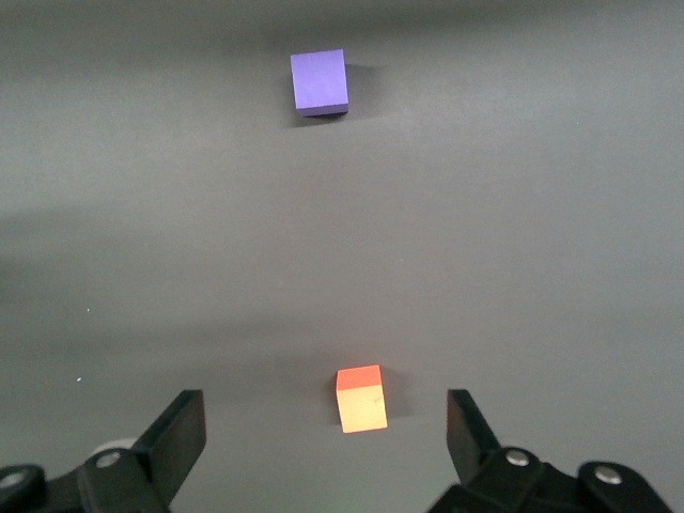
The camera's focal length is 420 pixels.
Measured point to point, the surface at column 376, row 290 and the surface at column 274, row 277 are 143 mm apart.
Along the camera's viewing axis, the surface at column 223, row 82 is 528 mm out.
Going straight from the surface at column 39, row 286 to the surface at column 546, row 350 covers 727 mm.
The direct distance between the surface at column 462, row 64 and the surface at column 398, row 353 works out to 393 mm.
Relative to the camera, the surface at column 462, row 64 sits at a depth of 519 mm.
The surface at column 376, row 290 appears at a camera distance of 573 mm.
